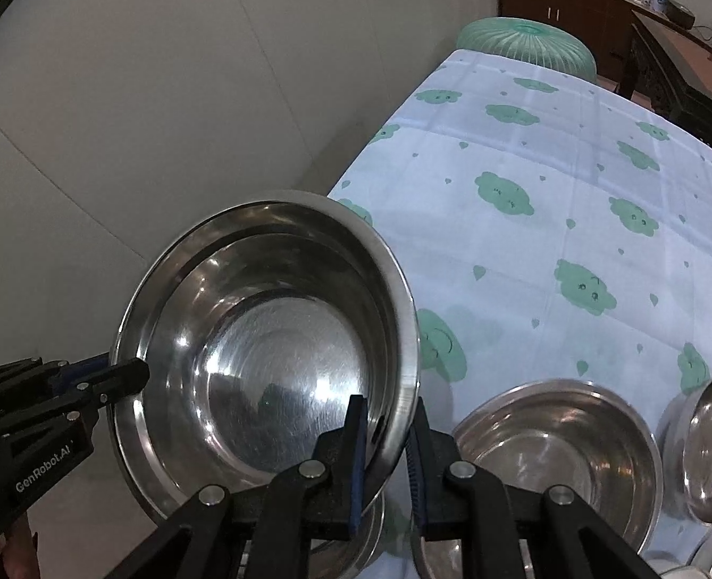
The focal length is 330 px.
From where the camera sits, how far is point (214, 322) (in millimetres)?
196

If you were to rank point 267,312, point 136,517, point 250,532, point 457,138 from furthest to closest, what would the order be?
point 136,517 → point 457,138 → point 267,312 → point 250,532

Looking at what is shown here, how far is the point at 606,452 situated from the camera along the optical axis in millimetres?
160

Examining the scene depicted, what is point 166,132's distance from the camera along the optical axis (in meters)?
0.380

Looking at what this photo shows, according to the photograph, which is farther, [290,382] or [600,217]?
[600,217]

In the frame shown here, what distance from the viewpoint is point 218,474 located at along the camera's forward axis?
0.516 feet

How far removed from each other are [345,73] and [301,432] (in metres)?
0.785

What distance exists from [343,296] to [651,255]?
0.318m

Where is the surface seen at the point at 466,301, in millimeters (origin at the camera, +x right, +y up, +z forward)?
(93, -9, 266)

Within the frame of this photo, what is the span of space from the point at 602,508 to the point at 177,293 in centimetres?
33.7

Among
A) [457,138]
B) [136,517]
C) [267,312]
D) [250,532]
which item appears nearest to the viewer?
[250,532]

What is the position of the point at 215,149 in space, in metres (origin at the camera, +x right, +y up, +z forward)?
(-0.235, 0.236, 0.474)

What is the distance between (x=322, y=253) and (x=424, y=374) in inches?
5.46

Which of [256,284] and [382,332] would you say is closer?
[382,332]

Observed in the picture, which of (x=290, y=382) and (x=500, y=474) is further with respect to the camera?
(x=500, y=474)

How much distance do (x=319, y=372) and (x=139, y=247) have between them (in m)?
0.406

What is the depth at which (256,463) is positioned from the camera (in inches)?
6.39

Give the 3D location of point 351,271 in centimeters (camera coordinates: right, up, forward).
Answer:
(-0.2, 0.9, 15.8)

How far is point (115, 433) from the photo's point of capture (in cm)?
13.3

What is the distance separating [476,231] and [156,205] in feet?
1.436

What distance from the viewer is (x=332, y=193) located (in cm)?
35.8

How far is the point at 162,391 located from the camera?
170 millimetres

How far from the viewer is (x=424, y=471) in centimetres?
7.4
